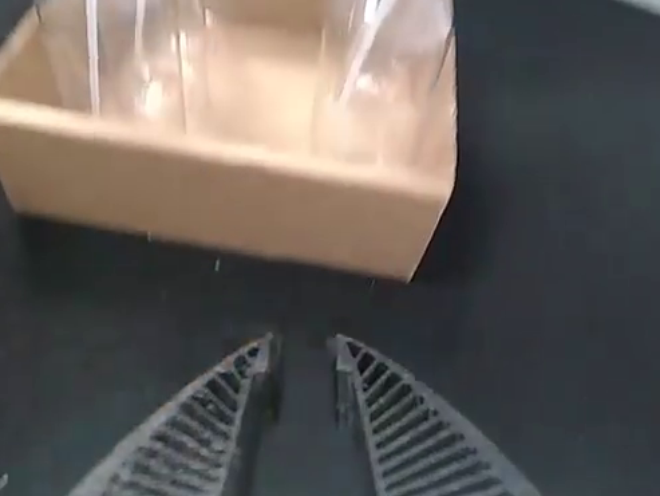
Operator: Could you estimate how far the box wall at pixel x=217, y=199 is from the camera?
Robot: Depth: 21.6 centimeters.
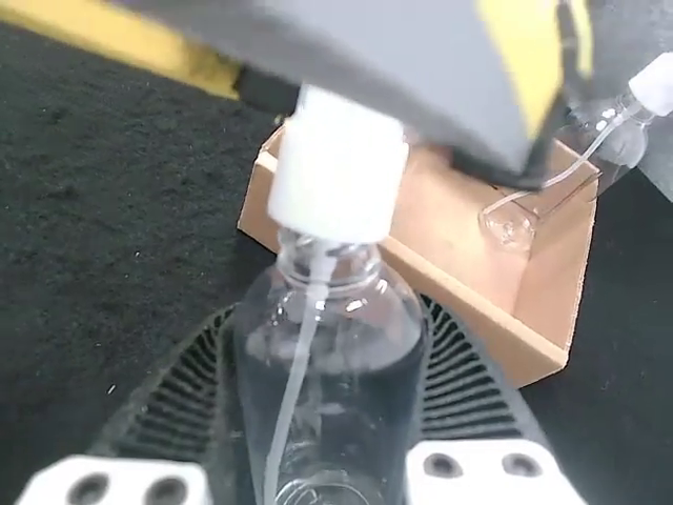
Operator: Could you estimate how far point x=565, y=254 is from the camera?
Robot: Depth: 25.7 centimeters.
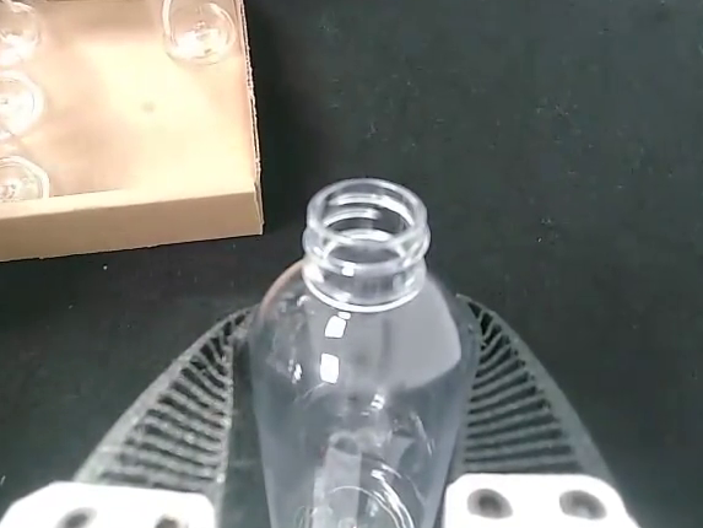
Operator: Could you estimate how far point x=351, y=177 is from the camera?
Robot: Depth: 27.6 centimeters.
